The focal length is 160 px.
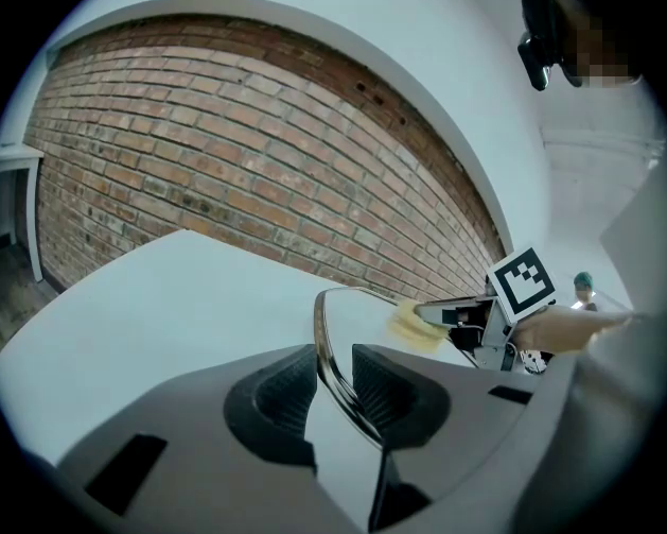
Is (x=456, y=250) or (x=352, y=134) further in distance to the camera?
(x=456, y=250)

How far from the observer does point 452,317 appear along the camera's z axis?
0.17 meters

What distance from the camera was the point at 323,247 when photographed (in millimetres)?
536

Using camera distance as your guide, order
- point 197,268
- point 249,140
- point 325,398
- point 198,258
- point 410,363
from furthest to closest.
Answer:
point 249,140
point 198,258
point 197,268
point 325,398
point 410,363

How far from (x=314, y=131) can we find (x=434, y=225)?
0.61 metres

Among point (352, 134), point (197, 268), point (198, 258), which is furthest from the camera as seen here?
point (352, 134)

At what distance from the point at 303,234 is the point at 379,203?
0.28 metres

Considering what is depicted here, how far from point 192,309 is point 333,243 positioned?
446 mm

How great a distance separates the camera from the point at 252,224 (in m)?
0.44

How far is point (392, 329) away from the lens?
26.0cm

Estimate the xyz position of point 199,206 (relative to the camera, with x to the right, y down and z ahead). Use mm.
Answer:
(-390, -177, 372)

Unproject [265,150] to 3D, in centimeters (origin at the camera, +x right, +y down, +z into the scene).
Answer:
(-19.2, -33.1, 37.5)

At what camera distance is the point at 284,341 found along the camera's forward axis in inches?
7.20

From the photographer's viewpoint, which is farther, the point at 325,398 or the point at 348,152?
the point at 348,152

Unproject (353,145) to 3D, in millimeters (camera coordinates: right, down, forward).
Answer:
(64, -386, 438)

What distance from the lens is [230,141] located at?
1.100 ft

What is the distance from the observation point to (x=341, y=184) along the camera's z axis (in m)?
0.47

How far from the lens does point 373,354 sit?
87mm

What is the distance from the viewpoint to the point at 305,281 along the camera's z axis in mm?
380

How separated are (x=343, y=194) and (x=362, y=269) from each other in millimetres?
283

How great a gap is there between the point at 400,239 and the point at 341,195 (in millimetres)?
299

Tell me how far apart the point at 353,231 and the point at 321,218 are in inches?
4.83
